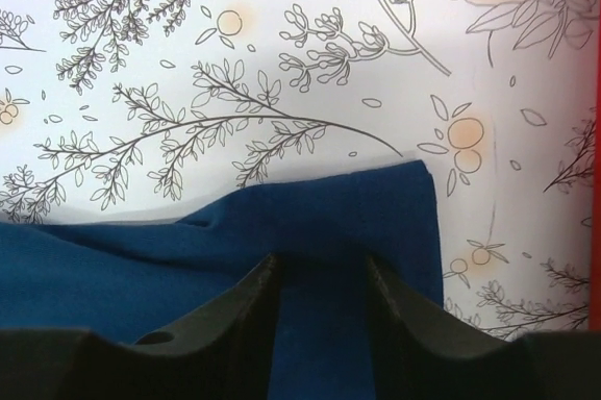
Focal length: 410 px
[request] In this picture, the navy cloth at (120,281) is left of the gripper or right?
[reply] left
